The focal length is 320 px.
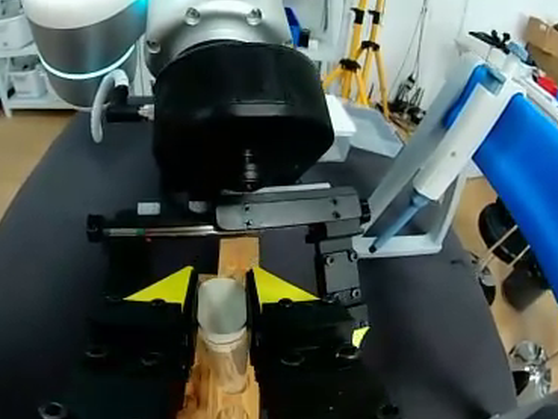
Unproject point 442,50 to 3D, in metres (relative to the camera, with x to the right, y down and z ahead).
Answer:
(1.456, -1.247, 2.219)

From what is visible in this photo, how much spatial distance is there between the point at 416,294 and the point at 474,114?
252 millimetres

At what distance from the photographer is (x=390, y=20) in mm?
2004

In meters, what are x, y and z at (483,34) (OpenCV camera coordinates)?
(1.560, -1.145, 1.711)

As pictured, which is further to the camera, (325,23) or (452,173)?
(325,23)

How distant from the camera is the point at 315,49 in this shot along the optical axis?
1687 mm

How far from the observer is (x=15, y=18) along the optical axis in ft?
3.892

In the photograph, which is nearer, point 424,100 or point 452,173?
point 452,173

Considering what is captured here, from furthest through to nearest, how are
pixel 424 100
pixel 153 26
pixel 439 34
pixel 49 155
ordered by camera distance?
1. pixel 424 100
2. pixel 439 34
3. pixel 49 155
4. pixel 153 26

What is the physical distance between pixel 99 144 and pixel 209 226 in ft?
1.487

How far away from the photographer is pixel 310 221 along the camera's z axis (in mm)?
155

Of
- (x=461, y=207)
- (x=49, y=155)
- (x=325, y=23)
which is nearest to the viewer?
(x=49, y=155)

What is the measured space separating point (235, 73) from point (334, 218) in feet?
0.300

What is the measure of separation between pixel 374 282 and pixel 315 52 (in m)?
1.619

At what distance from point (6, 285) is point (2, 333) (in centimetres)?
6.8

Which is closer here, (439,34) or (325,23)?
(325,23)

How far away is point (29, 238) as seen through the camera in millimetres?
330

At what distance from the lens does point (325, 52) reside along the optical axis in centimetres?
169.3

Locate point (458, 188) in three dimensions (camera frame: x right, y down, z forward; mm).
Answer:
(217, -16, 339)

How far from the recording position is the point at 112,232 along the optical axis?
0.459 ft

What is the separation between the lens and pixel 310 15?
1.932 metres

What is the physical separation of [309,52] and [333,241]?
1.736 metres

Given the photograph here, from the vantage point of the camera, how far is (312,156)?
12.1cm
